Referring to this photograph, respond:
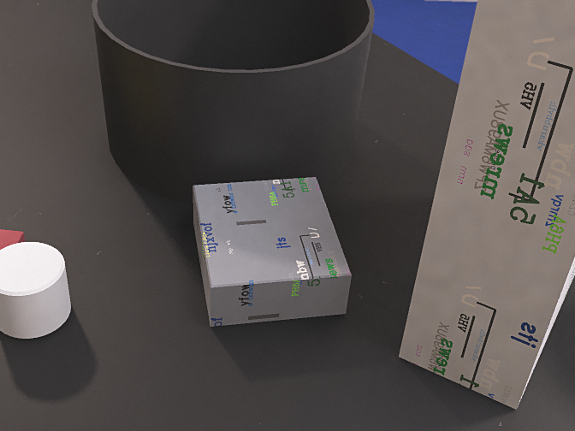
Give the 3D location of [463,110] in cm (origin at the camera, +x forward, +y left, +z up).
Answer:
(31.9, -6.8, 4.0)

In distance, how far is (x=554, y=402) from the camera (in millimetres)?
397

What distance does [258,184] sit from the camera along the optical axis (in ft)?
1.535

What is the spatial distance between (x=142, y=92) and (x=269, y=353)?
16.3cm

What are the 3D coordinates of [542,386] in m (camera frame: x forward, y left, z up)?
(0.404, -0.124, -0.083)

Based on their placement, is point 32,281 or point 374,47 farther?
point 374,47

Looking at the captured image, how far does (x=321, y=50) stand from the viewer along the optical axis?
1.897ft

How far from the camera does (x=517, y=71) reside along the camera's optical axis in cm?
30.0

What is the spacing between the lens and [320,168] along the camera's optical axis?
1.651 ft

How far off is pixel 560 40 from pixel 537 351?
14.5 cm

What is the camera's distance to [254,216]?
1.460 ft

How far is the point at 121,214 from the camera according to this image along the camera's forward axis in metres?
0.485

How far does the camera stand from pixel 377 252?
473 mm

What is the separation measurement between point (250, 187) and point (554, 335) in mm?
181

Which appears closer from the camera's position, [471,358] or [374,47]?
[471,358]

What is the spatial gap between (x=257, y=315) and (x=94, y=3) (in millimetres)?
213

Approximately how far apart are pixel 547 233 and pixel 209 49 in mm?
342

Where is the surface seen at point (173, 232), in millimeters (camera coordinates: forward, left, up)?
(476, 66, -10)

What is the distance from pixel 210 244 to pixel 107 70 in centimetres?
12.9

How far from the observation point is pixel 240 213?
1.465 ft
